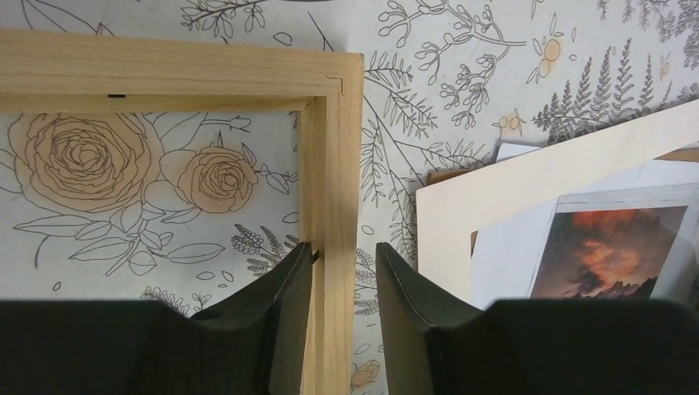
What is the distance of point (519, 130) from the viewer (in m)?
0.198

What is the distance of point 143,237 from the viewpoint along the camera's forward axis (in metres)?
0.127

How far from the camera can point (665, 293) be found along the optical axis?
1.226 ft

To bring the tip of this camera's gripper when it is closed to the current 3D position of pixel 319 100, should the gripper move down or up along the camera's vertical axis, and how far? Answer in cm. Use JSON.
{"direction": "up", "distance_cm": 5.5}

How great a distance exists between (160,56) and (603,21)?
0.233 meters

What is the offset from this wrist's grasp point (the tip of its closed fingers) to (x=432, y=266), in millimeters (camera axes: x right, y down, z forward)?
(47, 17, 45)

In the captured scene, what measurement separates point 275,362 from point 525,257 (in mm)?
211

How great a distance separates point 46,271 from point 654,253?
439mm

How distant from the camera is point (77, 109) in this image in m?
0.105

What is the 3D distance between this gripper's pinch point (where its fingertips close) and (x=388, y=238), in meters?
0.037

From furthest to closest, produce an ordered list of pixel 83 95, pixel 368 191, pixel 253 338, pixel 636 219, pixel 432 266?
pixel 636 219, pixel 432 266, pixel 368 191, pixel 83 95, pixel 253 338

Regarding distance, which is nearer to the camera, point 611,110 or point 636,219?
point 611,110

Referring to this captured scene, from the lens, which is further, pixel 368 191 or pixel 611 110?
pixel 611 110

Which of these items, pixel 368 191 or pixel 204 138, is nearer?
pixel 204 138

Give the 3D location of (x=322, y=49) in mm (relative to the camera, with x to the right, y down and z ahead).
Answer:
(-11, -58, 135)

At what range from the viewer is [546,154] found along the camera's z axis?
209mm

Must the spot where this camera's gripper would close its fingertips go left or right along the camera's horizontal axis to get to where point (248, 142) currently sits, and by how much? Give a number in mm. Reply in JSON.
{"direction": "left", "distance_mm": 37}

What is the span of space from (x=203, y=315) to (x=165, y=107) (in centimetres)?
7.4

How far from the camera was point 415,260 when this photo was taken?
0.634ft

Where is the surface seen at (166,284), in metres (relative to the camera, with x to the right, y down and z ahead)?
(-0.072, 0.032, 0.137)

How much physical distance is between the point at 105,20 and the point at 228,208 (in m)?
0.071

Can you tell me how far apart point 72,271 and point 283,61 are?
0.102 meters

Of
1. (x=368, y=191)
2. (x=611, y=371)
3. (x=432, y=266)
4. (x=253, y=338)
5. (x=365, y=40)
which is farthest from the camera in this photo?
(x=432, y=266)

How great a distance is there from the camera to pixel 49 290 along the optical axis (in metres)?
0.119

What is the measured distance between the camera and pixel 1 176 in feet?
0.343

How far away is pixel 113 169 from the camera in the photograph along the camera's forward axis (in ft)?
0.383

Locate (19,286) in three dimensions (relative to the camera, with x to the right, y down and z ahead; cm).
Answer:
(-10.9, 2.8, 11.5)
